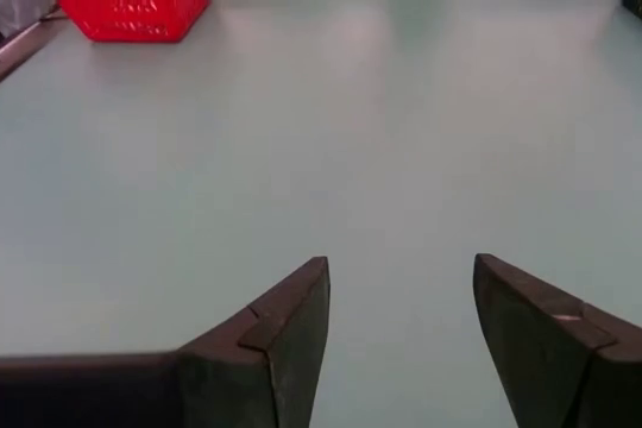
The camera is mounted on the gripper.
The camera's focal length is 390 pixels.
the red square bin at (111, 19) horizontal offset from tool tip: Left: 25 cm
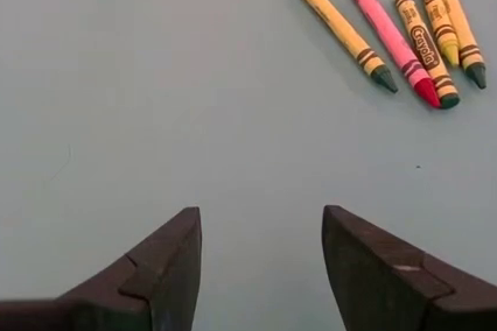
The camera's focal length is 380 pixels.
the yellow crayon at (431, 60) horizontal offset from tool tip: Right: 9 cm
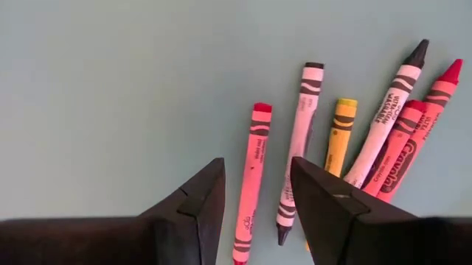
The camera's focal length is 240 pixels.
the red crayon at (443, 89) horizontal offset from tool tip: Right: 9 cm
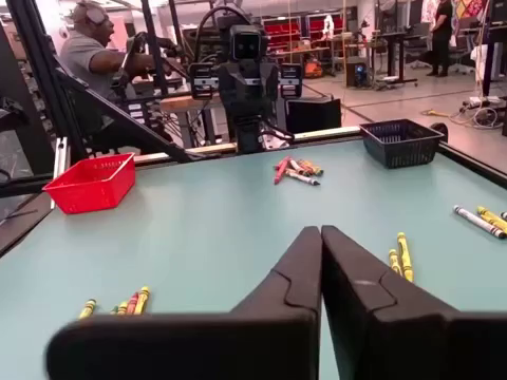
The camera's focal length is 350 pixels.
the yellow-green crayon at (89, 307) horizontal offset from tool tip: Left: 21 cm
